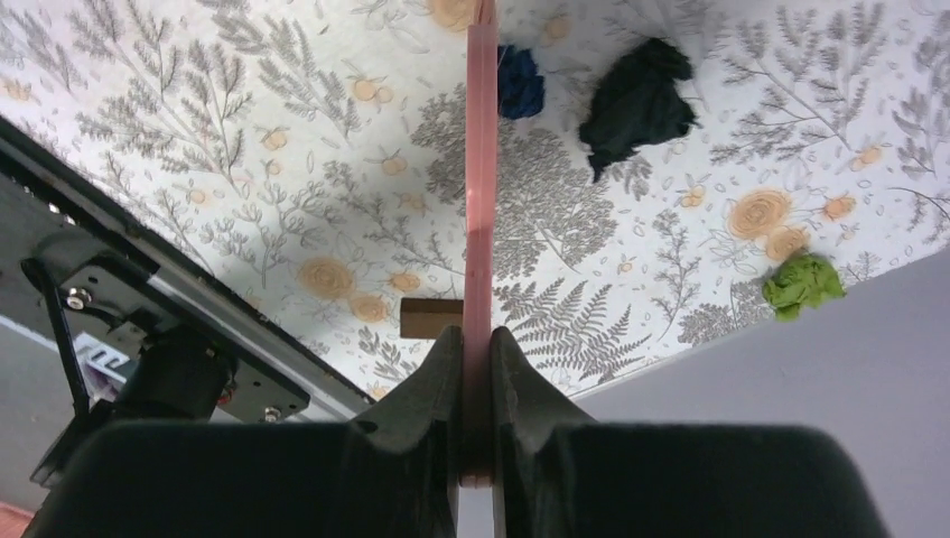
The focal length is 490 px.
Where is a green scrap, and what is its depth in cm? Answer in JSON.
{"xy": [802, 285], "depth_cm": 35.1}
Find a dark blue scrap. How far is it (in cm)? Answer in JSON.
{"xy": [519, 79], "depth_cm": 25.4}
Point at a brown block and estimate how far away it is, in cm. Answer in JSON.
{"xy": [427, 314], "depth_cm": 35.8}
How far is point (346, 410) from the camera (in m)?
0.453
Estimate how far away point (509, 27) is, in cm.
24.6
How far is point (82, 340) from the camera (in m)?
0.375
